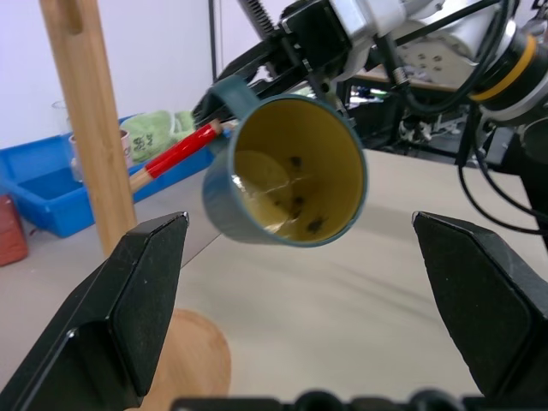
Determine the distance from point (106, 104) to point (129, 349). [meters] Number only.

0.143

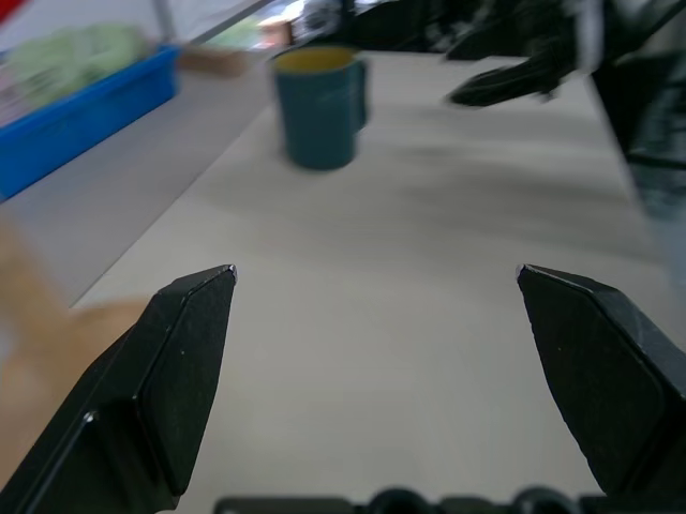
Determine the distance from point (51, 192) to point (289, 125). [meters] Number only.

0.252

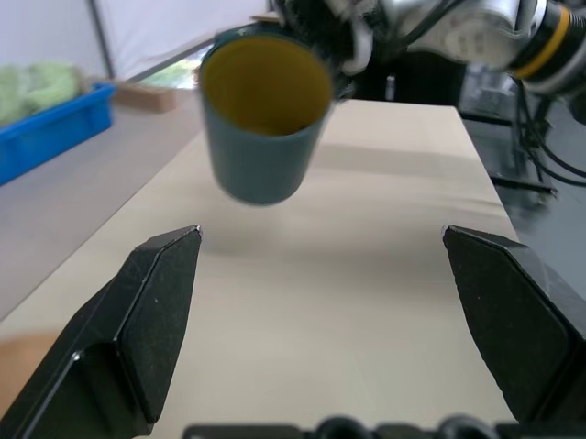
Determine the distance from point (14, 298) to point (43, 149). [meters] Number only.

0.252

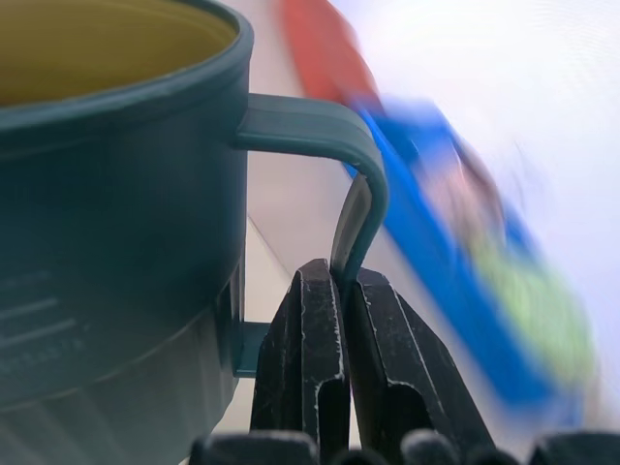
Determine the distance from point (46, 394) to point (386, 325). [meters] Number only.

0.064

